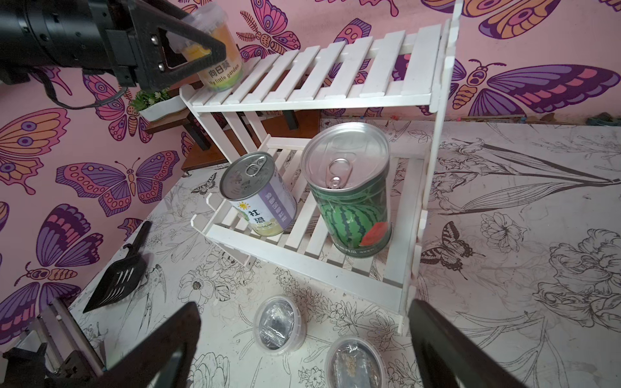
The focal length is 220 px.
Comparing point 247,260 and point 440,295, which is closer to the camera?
point 440,295

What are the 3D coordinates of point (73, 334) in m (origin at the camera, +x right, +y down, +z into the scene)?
(-0.508, 0.296, 0.480)

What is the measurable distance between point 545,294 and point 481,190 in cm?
16.1

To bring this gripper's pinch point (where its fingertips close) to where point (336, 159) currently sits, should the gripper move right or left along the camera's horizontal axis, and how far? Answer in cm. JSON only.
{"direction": "right", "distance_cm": 2.6}

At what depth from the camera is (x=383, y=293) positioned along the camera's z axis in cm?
21.2

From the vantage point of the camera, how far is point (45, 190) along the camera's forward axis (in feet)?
1.709

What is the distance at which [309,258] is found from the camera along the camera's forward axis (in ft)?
0.841

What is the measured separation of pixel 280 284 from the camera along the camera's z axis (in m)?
0.400

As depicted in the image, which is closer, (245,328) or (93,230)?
(245,328)

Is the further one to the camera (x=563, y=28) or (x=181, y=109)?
(x=181, y=109)

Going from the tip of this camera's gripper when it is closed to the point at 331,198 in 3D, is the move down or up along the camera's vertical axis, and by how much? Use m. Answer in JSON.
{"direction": "up", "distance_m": 0.045}

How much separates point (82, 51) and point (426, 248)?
48.3cm

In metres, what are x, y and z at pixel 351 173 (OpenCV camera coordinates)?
(0.037, -0.012, 0.173)

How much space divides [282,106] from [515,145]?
1.511 ft

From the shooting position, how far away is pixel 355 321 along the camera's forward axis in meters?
0.329

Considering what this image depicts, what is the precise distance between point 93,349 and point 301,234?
20.30 inches

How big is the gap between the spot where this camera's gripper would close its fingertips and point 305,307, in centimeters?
29.9

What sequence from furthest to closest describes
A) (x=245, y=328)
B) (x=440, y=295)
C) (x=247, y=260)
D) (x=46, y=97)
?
(x=46, y=97) > (x=247, y=260) > (x=245, y=328) > (x=440, y=295)

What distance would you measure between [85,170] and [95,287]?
11.12 inches

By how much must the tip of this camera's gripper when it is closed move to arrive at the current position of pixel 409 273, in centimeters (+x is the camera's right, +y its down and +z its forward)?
(9.9, 2.4, 11.4)

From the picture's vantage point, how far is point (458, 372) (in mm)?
67

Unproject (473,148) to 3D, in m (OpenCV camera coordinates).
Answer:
(0.336, -0.077, 0.436)

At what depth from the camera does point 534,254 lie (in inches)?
12.11

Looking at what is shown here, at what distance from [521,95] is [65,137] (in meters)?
1.025

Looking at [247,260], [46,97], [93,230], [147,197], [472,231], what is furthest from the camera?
[147,197]

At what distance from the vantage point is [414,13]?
424mm

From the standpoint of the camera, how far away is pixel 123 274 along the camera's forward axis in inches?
20.91
